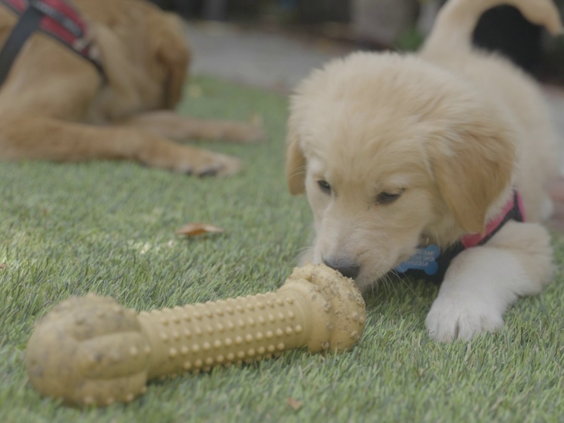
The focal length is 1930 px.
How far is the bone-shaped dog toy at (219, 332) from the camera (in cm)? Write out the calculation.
Edge pixels: (25, 360), (365, 313)
True size ≈ 21.5 cm
Apparent size = √((365 - 25)² + (360 - 313)²) = 343 px
Distance = focal length × true size / apparent size = 1930 × 21.5 / 343 = 121.0 cm
